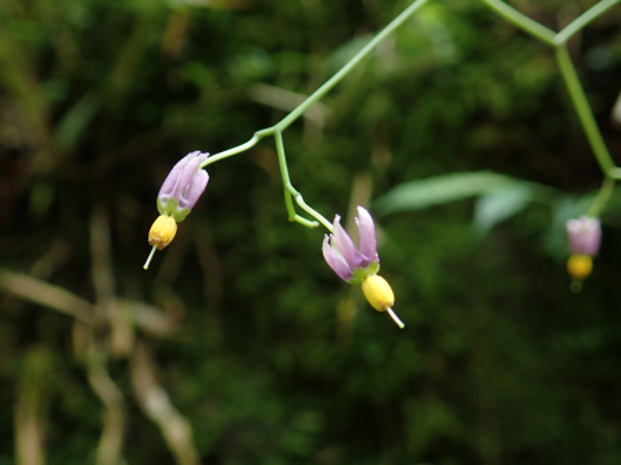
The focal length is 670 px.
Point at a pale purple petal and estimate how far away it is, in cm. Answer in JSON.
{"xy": [366, 237], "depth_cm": 7.3}
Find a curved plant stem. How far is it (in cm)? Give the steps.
Position in the image: (584, 110)
Endpoints: (557, 46), (607, 173)
Apparent size = √((607 - 557)² + (173 - 46)²) = 136 px
Real size ≈ 1.8 cm
Depth = focal length × real size / apparent size = 670 × 1.8 / 136 = 8.9 cm
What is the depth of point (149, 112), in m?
0.14
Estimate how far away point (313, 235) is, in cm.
13.3
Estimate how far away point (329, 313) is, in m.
0.13
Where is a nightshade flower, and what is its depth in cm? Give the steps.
Position in the image: (359, 262)
Endpoints: (336, 216), (399, 327)
Apparent size = √((399 - 336)² + (327 - 216)²) = 128 px
Real size ≈ 1.4 cm
Depth = focal length × real size / apparent size = 670 × 1.4 / 128 = 7.3 cm
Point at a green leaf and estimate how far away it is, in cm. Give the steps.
Position in the image: (438, 191)
Endpoints: (373, 205), (512, 179)
Apparent size = √((512 - 373)² + (205 - 179)²) = 141 px
Real size ≈ 2.4 cm
Depth = focal length × real size / apparent size = 670 × 2.4 / 141 = 11.4 cm
